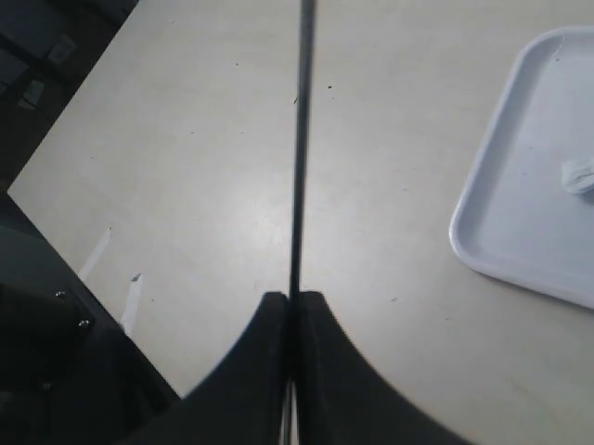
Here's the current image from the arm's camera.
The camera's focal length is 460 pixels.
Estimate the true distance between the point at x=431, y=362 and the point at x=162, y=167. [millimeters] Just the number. 405
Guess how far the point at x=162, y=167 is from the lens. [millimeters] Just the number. 574
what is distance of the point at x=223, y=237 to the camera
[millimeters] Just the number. 454
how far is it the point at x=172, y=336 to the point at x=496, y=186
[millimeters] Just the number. 311
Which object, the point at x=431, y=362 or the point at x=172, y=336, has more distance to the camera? point at x=172, y=336
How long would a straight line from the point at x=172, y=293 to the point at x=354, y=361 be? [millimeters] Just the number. 404
